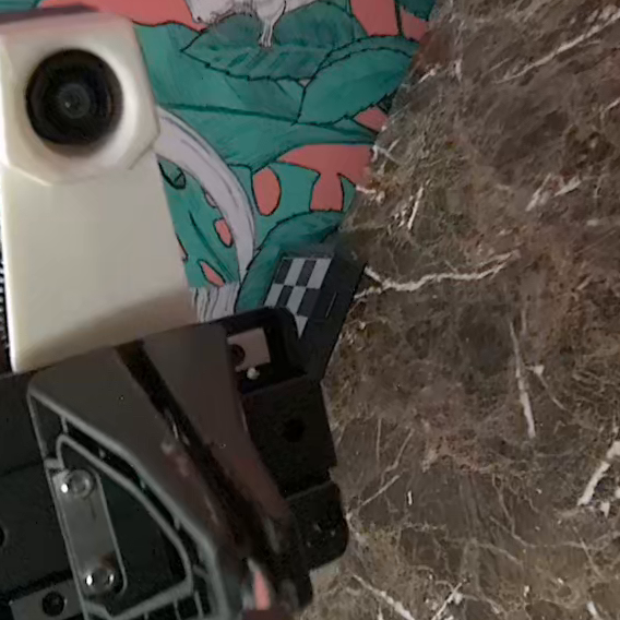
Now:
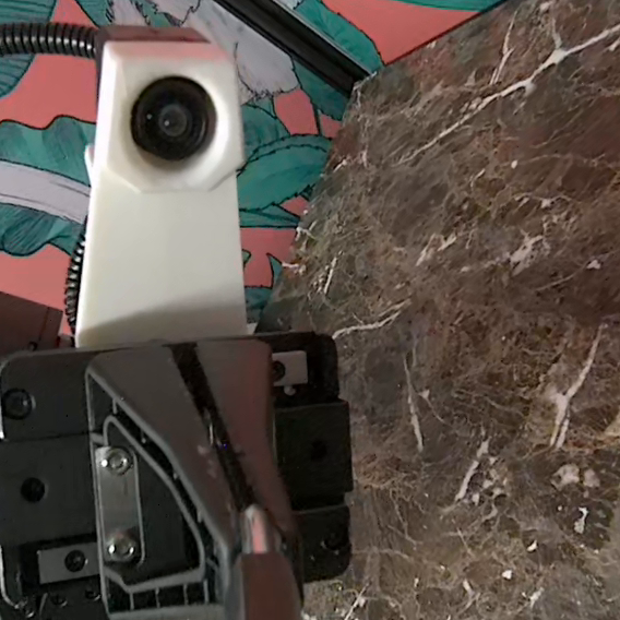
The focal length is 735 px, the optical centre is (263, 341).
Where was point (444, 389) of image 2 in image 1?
[564, 367]
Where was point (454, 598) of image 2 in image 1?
out of view
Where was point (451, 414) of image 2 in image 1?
[572, 399]
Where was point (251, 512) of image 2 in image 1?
moved
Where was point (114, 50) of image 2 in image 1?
moved
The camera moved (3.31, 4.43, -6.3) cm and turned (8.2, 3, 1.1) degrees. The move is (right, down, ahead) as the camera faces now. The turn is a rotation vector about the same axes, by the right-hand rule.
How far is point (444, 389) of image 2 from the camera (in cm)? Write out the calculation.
Match in image 1: (564, 367)
Lens distortion: small
Without the rotation = (564, 367) rotated by (-8.2, -3, -1.1) degrees = (525, 467)
Parallax in x = 525 - 444 = 81 px
Pixels from centre = 525 - 263 = 262 px
Depth = (focal length × move right - pixels from centre × move ahead) / parallax = (735 × 3.31 - 262 × (-6.3)) / 81 = (2432.85 - (-1650.6)) / 81 = 4083.45 / 81 = 50.4 cm
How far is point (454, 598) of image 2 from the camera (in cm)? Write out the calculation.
Match in image 1: out of view, so can't triangulate
Depth ≈ 42.1 cm
